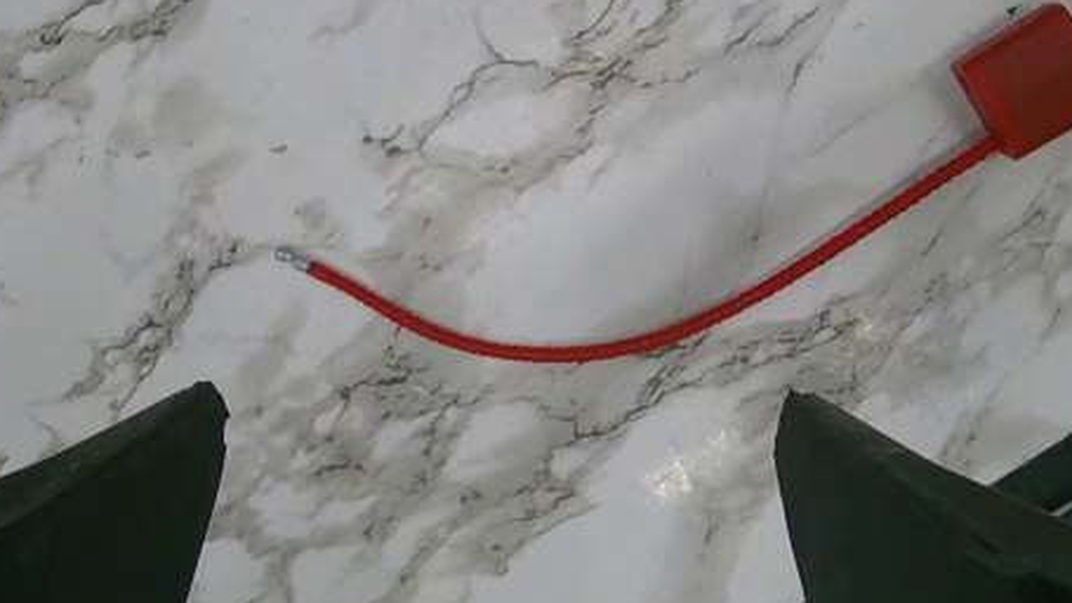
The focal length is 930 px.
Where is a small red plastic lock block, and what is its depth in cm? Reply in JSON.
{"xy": [1037, 78], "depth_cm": 25.7}
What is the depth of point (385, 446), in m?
0.339
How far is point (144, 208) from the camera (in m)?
0.340
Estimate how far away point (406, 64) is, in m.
0.310
